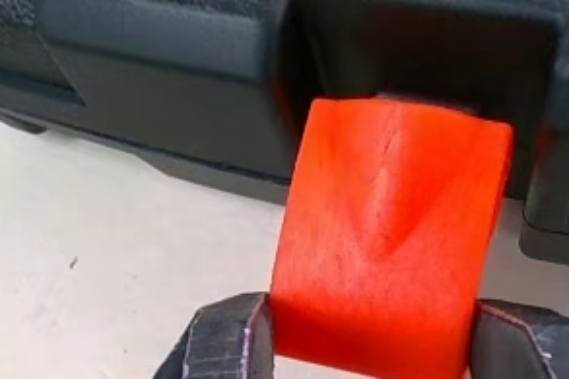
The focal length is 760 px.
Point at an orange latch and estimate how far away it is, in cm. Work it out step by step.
Location: (391, 243)
Endpoints: (358, 374), (415, 102)
Size in pixels = √((415 − 358)² + (374 − 102)²) = 278 px
Actual size ≈ 3.6 cm
Distance from the camera = focal length × actual size ÷ size in pixels = 760 × 3.6 ÷ 278 = 9.8 cm
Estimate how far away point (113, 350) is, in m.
0.14
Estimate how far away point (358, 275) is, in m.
0.10
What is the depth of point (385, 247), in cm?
9.7
